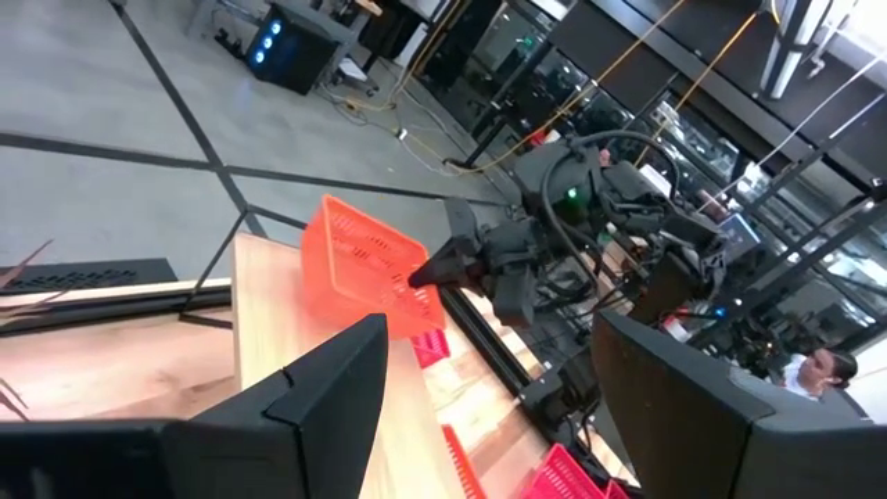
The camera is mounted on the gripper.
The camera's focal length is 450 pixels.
> Which way, and how far, should the hand shift sideways to be centered on the orange basket at (362, 258)? Roughly is fine. Tell me briefly.
About 11 centimetres to the left, I think.
> If we only count the gripper's forward direction, how far is the orange basket at (362, 258) from the fingertips? Roughly is fine. Tell me briefly.
Roughly 40 centimetres ahead of the tips.
